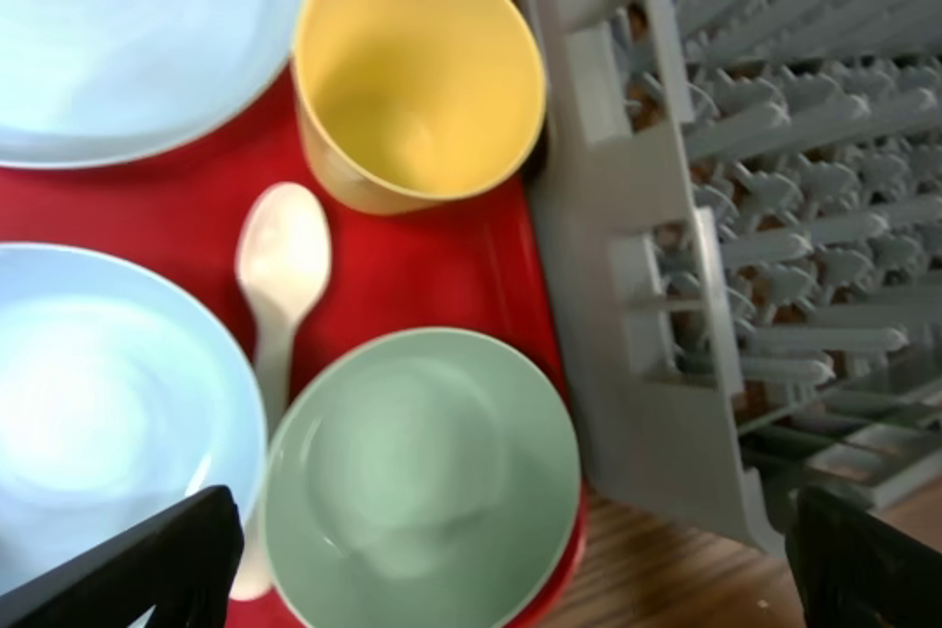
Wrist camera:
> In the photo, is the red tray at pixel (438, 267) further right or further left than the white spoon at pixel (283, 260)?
right
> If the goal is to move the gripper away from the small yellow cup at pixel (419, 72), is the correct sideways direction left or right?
right
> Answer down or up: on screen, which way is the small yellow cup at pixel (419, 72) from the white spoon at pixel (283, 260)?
up
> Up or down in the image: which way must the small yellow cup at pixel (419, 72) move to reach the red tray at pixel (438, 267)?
down
